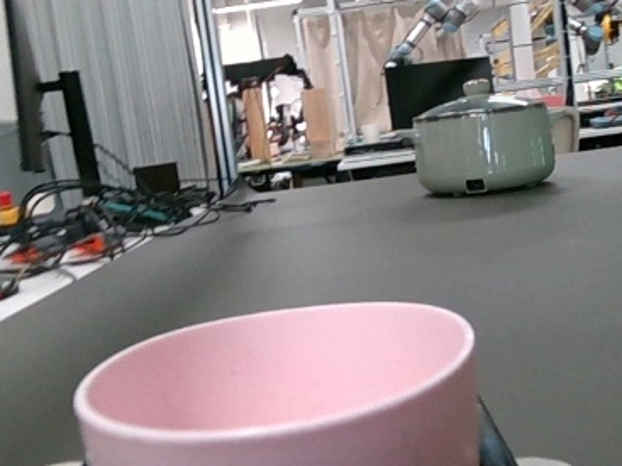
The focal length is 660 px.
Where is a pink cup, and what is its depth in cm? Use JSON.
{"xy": [280, 454], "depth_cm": 9.0}
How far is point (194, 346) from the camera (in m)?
0.151
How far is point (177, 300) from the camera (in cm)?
63.4
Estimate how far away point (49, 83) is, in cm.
128.3
